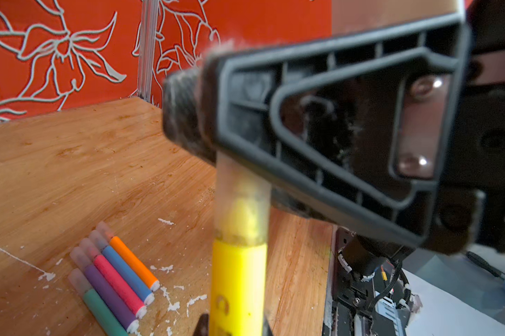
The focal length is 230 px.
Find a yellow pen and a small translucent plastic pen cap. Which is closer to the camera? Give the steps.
Yellow pen: pixel (231, 290), depth ≈ 5.9 cm
Small translucent plastic pen cap: pixel (87, 245), depth ≈ 32.4 cm
Compare the depths: 5.9 < 32.4
Closer to the camera: yellow pen
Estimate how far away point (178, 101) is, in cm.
6.0
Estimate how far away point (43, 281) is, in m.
0.285
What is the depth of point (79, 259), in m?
0.309
